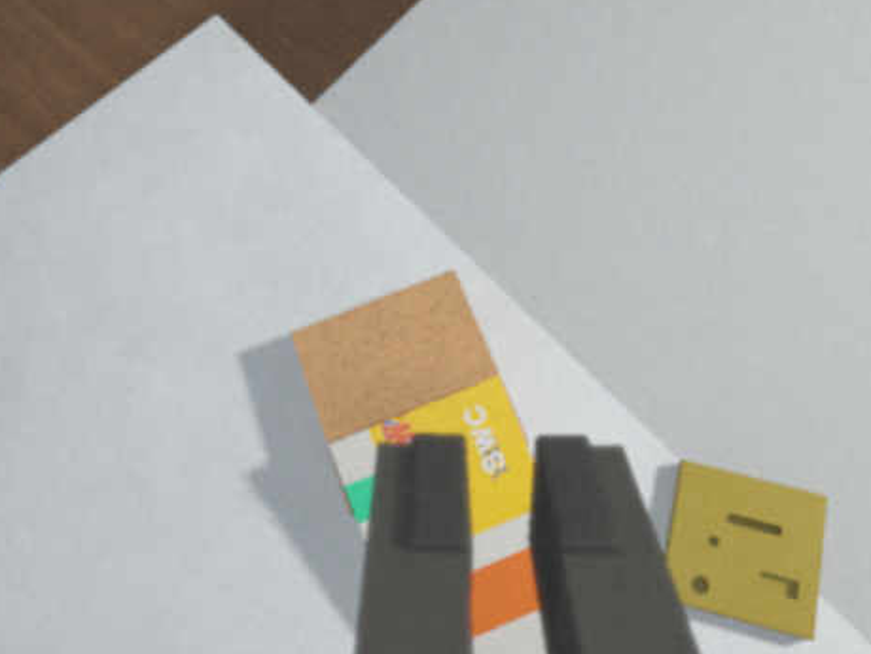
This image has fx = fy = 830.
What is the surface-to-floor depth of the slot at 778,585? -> 0.4 centimetres.
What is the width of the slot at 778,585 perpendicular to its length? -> 0.8 centimetres.
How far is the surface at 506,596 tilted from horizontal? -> 15°.
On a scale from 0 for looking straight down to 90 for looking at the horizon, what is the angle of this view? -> 19°.
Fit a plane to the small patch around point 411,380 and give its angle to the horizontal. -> 0°.
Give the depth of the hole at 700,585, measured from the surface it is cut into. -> 0.8 centimetres.
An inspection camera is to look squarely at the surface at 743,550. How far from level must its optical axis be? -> 90°.
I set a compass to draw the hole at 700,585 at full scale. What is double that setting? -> 0.8 centimetres.
